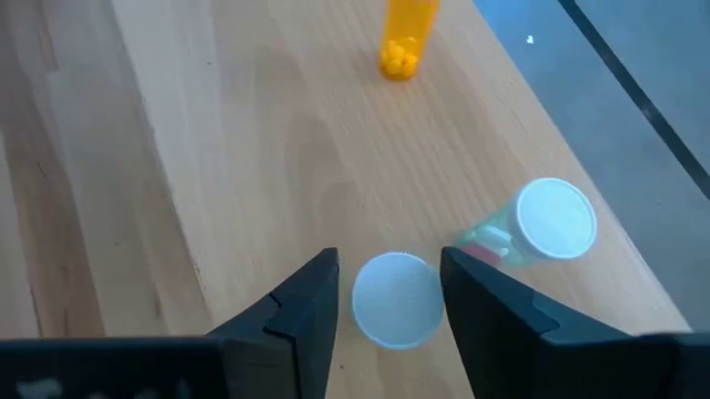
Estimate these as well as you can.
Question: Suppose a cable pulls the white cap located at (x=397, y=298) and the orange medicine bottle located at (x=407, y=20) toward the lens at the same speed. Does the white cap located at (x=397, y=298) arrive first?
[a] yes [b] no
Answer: [a]

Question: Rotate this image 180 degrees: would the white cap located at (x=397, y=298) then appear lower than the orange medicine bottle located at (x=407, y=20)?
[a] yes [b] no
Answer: [b]

